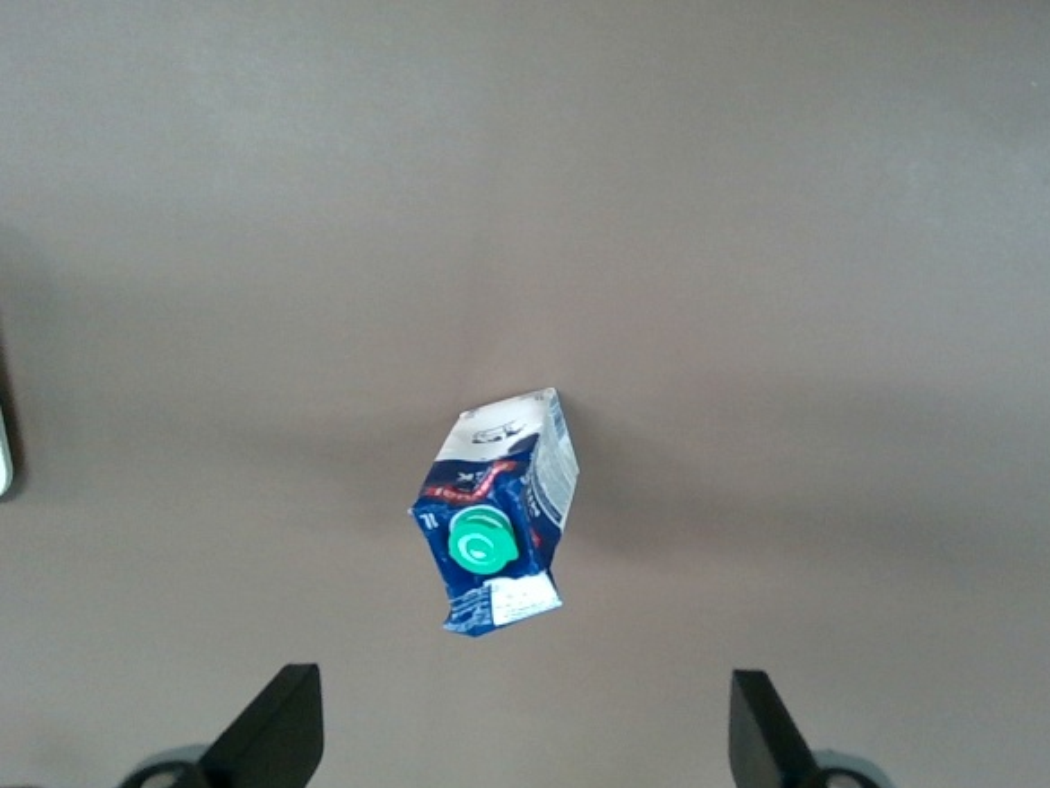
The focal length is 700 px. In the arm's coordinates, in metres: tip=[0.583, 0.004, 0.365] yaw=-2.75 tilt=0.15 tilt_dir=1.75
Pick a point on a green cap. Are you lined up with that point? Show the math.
Green cap: pixel (480, 542)
Spot straight below the gripper: (574, 384)
Offset right in the image ~ -0.041 m
Offset up in the image ~ -0.039 m
Image right, in the arm's axes = (cos(yaw), sin(yaw)) = (cos(-2.75), sin(-2.75)) = (-0.924, -0.382)
Image up, in the arm's axes = (-sin(yaw), cos(yaw)) = (0.382, -0.924)
Move = offset right * image right + offset up * image up = -0.041 * (-0.924, -0.382) + (-0.039) * (0.382, -0.924) = (0.023, 0.052) m
Goal = tip + move = (0.583, 0.004) + (0.023, 0.052) = (0.606, 0.056) m
Length of the move = sqrt(0.023**2 + 0.052**2) = 0.057 m
Lined up (within 0.02 m)? 0.057 >= 0.02, so no
